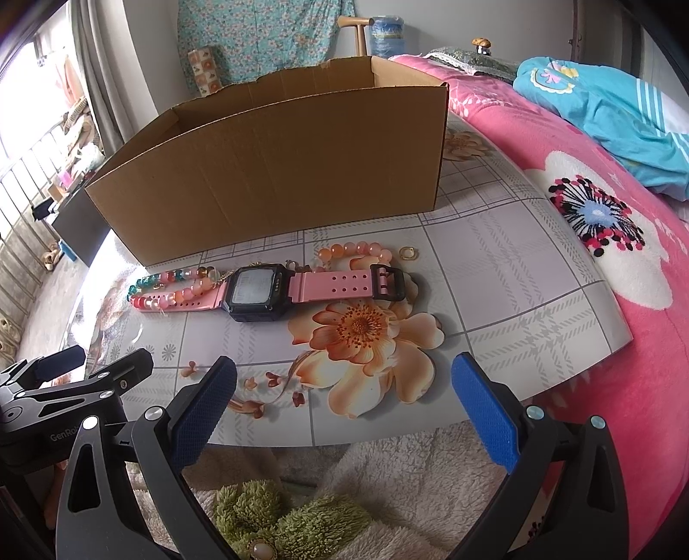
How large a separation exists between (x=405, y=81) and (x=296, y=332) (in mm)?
227

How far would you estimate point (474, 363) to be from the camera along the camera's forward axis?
93mm

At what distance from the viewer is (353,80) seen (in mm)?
280

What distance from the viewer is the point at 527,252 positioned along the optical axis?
0.543 ft

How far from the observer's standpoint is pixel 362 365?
0.152 metres

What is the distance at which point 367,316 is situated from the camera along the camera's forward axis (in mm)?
171

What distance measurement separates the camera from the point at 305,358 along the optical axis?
0.159 metres

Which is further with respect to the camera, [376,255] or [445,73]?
[445,73]

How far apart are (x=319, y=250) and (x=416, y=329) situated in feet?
0.298

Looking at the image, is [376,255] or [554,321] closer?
[554,321]

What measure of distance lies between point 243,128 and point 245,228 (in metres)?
0.092

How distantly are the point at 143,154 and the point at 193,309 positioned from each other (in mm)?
127

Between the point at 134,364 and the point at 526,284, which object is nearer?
the point at 134,364

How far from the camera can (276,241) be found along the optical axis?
0.221m

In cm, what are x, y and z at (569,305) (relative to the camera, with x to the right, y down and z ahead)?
(15.7, 1.5, 13.2)

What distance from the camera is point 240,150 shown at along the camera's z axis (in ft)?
0.488

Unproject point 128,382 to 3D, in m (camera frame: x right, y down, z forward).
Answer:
(-0.124, 0.057, 0.109)
